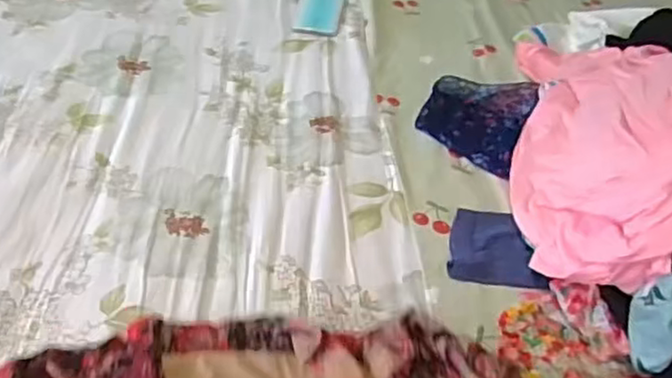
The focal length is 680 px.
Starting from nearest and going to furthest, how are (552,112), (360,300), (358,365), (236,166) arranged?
(358,365), (360,300), (236,166), (552,112)

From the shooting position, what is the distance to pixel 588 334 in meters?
0.70

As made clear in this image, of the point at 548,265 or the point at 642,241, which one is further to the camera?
the point at 548,265

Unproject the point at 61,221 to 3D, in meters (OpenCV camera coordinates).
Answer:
(-0.305, 0.036, 0.735)

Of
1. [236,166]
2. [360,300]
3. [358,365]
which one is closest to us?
[358,365]

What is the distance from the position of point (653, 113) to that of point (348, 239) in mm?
344

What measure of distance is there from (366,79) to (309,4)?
8.73 inches

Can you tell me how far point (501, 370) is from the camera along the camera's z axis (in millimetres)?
616

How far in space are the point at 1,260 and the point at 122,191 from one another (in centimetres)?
15.0

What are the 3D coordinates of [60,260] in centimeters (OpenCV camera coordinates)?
(-29.1, 7.5, 69.9)

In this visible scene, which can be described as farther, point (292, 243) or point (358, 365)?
point (292, 243)

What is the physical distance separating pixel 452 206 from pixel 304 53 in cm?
35.2

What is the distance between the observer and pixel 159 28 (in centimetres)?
102.8

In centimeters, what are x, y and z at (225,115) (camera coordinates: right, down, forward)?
(-14.9, -9.9, 89.7)

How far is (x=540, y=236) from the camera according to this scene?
75.7 cm

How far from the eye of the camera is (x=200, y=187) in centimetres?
79.1

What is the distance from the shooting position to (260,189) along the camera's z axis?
79.7 cm

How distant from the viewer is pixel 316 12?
1.09 metres

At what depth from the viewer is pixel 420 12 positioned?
1.12 meters

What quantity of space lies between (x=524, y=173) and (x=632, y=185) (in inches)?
6.69

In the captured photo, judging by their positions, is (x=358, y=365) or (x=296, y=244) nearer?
(x=358, y=365)

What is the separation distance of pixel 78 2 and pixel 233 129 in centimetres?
39.1

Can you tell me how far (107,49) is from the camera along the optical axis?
971 mm
